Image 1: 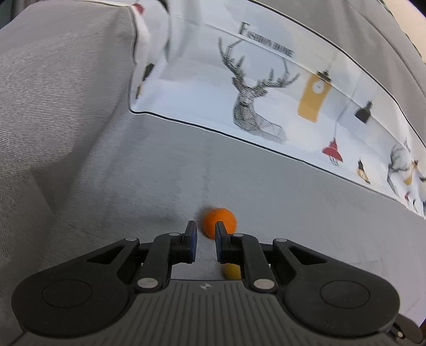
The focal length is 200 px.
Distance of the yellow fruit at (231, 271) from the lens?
8.1 inches

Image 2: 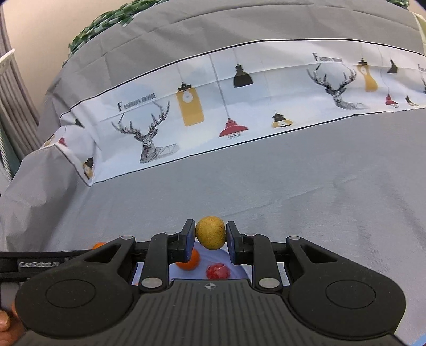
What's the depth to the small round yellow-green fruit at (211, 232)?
5.1 inches

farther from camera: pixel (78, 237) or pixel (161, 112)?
Pixel (161, 112)

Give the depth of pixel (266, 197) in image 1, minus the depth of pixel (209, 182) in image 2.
-4.6 inches

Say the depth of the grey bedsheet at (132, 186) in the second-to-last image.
9.4 inches

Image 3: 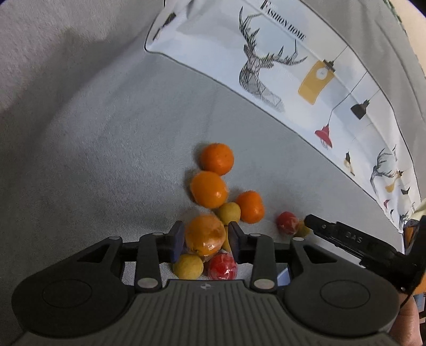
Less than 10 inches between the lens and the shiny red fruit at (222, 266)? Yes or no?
Yes

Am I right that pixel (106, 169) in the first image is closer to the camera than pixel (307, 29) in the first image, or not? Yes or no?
Yes

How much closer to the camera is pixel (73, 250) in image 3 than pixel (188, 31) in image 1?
6.2 inches

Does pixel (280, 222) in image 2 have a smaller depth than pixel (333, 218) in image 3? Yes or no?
Yes

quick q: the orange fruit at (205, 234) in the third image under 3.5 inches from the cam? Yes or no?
No

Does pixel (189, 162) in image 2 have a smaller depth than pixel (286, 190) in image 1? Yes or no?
No

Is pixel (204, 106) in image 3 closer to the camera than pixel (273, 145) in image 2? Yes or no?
Yes

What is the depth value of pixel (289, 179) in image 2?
14.1 inches

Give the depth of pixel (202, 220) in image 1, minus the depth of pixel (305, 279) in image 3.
7.3 inches

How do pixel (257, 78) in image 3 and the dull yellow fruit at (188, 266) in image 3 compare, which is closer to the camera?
The dull yellow fruit at (188, 266) in image 3

